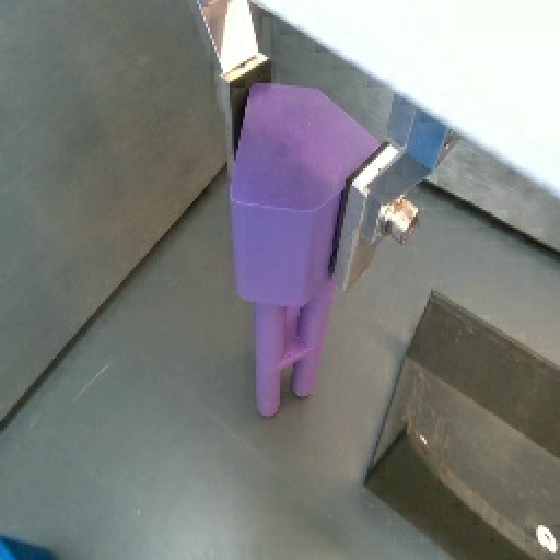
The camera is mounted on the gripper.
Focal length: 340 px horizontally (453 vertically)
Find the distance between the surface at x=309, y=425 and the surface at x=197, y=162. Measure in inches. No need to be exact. 8 inches
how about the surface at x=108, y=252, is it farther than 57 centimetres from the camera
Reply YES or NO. NO
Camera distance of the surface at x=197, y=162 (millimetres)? 314 millimetres
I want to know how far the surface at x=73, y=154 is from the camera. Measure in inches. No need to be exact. 10 inches
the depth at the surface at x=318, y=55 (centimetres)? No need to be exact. 36 centimetres
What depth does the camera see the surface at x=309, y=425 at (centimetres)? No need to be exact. 23 centimetres
